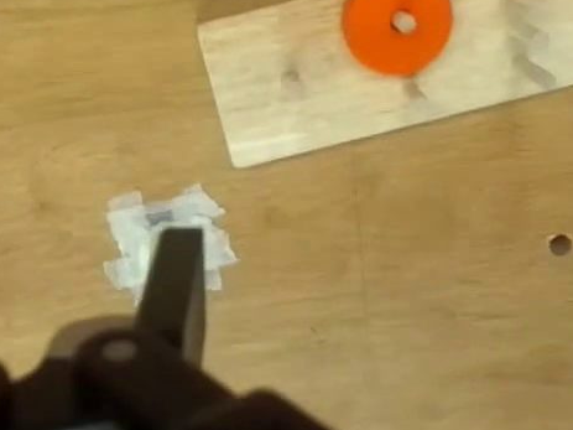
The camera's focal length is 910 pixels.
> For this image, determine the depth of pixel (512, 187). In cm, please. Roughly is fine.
35 cm
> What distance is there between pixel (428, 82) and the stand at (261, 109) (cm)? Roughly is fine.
6 cm
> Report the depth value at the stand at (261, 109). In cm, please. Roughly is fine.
32 cm
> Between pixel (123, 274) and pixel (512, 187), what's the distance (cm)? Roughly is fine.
15 cm
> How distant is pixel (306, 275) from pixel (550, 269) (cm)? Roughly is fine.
10 cm
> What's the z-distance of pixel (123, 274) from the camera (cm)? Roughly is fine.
34 cm
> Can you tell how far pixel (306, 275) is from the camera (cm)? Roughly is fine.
35 cm
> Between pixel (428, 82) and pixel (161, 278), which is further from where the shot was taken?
pixel (428, 82)
